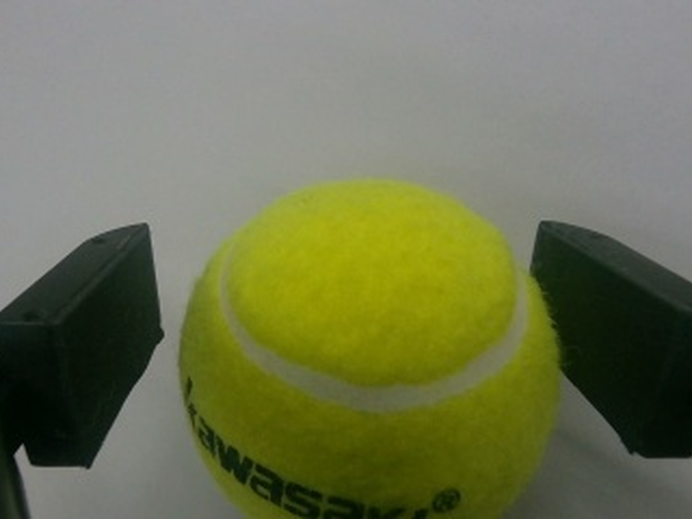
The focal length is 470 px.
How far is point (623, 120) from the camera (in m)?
0.128
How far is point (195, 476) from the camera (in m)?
0.122
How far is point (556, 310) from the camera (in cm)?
9.1
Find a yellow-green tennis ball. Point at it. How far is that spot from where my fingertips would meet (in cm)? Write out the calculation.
Where the fingertips would meet: pixel (345, 295), depth ≈ 11.2 cm
Yellow-green tennis ball: pixel (368, 357), depth ≈ 6.1 cm
Ahead = object depth − fingertip depth = 6.1 − 11.2 = -5.1 cm
Right of the fingertips ≈ -0.1 cm
Down from the fingertips ≈ 0.4 cm
Distance = √(ahead² + right² + down²) = √((-5.1)² + (-0.1)² + 0.4²) = 5.1 cm
